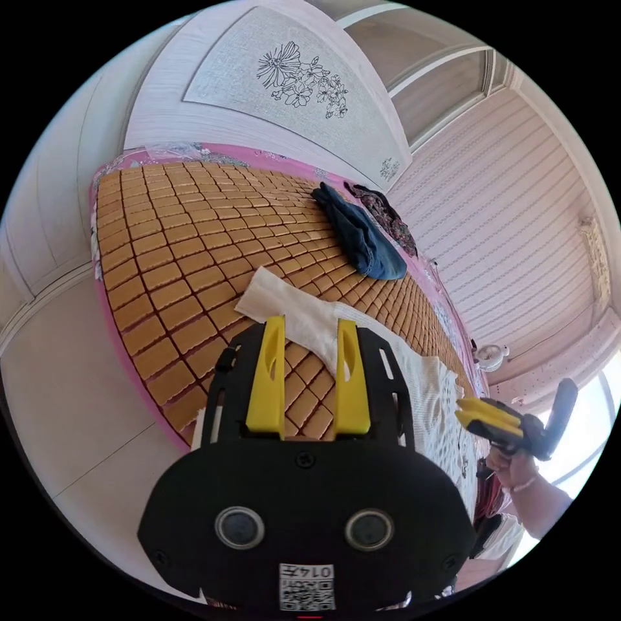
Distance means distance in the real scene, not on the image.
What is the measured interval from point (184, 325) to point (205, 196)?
0.609 ft

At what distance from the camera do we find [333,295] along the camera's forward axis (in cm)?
25.5

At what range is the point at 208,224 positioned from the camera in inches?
6.98

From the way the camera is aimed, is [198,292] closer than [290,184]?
Yes

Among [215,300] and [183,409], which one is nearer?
[183,409]

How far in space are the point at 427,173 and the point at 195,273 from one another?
68.91 inches

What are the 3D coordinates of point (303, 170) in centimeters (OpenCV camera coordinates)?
(-3.0, -46.2, 46.7)

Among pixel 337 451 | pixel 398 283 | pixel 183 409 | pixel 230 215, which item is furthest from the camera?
pixel 398 283

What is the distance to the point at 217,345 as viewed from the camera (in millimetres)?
135

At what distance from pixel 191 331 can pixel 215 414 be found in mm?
91

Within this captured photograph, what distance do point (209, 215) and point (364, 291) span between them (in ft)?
0.882

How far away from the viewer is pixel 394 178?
111.2 centimetres

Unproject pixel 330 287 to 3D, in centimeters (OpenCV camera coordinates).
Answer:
(2.6, -4.3, 26.1)

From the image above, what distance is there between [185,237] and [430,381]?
0.459m

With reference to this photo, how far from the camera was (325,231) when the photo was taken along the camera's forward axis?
33.2 cm

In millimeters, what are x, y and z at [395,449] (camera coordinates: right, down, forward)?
(27, 44, 47)

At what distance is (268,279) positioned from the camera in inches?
7.60

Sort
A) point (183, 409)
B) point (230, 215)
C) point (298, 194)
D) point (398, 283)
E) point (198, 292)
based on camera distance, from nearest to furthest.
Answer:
point (183, 409)
point (198, 292)
point (230, 215)
point (298, 194)
point (398, 283)

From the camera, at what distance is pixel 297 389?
15.7cm

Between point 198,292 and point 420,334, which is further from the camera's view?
point 420,334

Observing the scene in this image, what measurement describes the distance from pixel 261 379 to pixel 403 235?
97.5cm

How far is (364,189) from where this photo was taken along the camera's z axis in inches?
33.04

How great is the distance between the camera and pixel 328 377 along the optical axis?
183 millimetres
